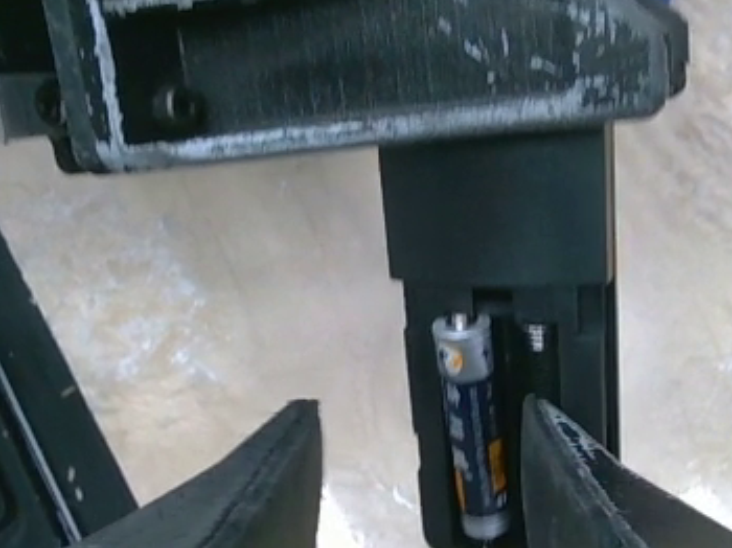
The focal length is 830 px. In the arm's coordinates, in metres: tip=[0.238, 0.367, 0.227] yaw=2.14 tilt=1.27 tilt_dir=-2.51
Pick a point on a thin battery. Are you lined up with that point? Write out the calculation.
Thin battery: at (465, 362)
Where the gripper would land if it went straight down: (420, 417)
Error right in the image ~ 0.011 m
Error up in the image ~ 0.006 m
Image right, in the arm's axes = (cos(yaw), sin(yaw)) = (cos(2.14), sin(2.14)) = (-0.539, 0.842)
Image up, in the arm's axes = (-sin(yaw), cos(yaw)) = (-0.842, -0.539)
Move = error right * image right + error up * image up = 0.011 * (-0.539, 0.842) + 0.006 * (-0.842, -0.539) = (-0.011, 0.006) m
Goal = tip + move = (0.238, 0.367) + (-0.011, 0.006) = (0.227, 0.373) m
Length of the move = sqrt((-0.011)**2 + 0.006**2) = 0.013 m
Lined up (within 0.02 m)? 0.013 < 0.02, so yes
